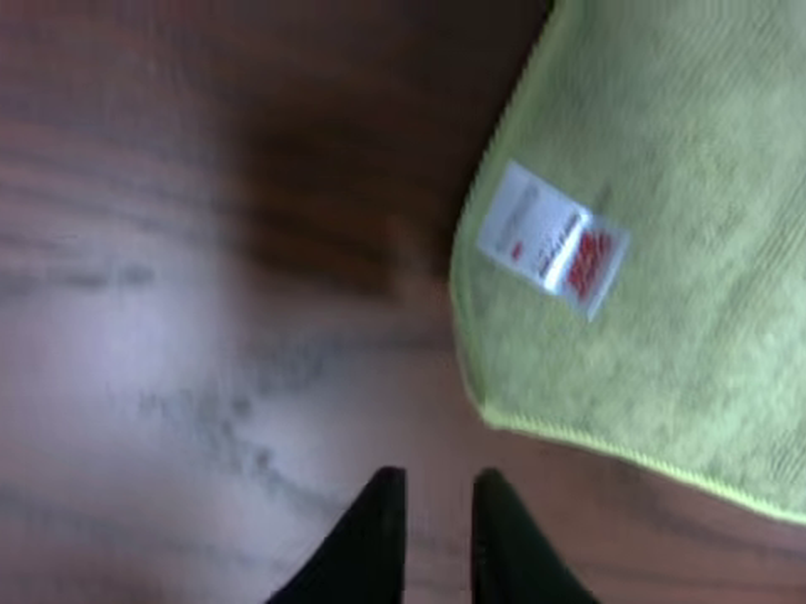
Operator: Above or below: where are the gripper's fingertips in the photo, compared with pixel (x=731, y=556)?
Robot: Above.
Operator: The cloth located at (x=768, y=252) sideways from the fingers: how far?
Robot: Right: 0.093 m.
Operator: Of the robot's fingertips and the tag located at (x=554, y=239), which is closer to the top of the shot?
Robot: The tag located at (x=554, y=239).
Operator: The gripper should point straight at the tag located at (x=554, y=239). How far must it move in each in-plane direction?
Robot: Right: 0.030 m, up: 0.027 m.
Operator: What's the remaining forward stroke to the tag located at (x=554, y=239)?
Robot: Roughly 0.057 m.
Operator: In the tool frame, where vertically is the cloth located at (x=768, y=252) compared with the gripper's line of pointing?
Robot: Up: 0.019 m.
